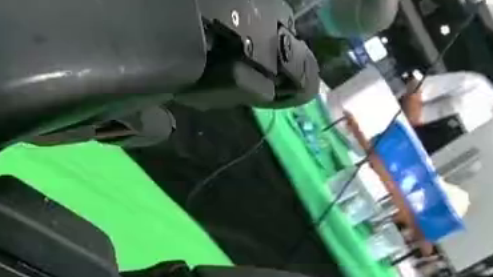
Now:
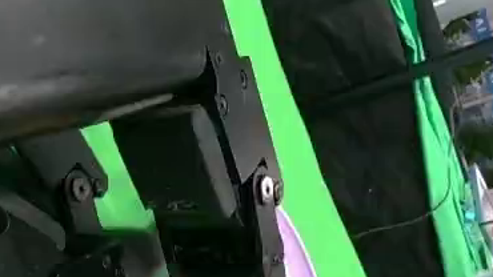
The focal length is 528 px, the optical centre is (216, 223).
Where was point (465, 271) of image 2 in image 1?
[315, 182]
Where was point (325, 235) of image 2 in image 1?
[134, 209]
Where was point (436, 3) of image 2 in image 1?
out of view
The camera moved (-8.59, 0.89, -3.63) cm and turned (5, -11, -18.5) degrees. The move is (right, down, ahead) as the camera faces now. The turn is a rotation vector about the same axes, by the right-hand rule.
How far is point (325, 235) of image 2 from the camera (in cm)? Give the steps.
Same point in image 1: (134, 209)
Lens distortion: small
Without the rotation = (134, 209) rotated by (-5, 11, 18.5) degrees = (236, 245)
Disparity in x = 236 - 325 = -89 px
Pixels from centre = 236 - 216 = 20 px
Depth = (focal length × move right - pixels from centre × move ahead) / disparity = (528 × (-8.59) - 20 × (-3.63)) / (-89) = (-4535.52 - (-72.6)) / (-89) = -4462.92 / (-89) = 50.1 cm
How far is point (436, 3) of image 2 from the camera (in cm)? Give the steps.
Same point in image 1: out of view, so can't triangulate
Estimated depth ≈ 147.7 cm
